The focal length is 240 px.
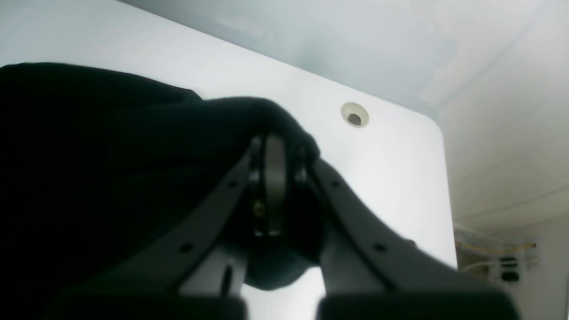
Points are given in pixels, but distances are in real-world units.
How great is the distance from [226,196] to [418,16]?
0.539 m

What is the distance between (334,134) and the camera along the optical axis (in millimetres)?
481

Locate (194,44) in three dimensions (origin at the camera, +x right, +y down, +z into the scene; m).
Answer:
(-0.188, -0.242, 0.506)

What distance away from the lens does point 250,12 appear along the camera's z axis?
0.502 meters

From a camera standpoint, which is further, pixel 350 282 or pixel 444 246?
pixel 444 246

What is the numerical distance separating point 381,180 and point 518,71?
0.385 meters

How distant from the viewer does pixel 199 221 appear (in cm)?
6.9

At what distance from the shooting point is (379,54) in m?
0.524

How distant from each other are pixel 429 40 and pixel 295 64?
28.0 centimetres

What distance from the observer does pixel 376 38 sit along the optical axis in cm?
49.8

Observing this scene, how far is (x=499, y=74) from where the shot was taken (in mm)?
518

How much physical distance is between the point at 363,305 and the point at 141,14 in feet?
2.153

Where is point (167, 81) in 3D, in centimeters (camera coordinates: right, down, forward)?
(-21.6, -14.6, 44.9)

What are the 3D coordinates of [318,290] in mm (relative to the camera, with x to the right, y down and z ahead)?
(49, 187, 348)

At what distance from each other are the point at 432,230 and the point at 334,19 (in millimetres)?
443

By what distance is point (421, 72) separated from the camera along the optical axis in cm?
54.1

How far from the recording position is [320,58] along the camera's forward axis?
0.553 metres

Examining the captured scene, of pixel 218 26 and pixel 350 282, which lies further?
pixel 218 26

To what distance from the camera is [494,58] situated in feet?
1.610

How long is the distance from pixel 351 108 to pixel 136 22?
0.481 m

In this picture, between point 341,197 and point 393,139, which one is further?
point 393,139
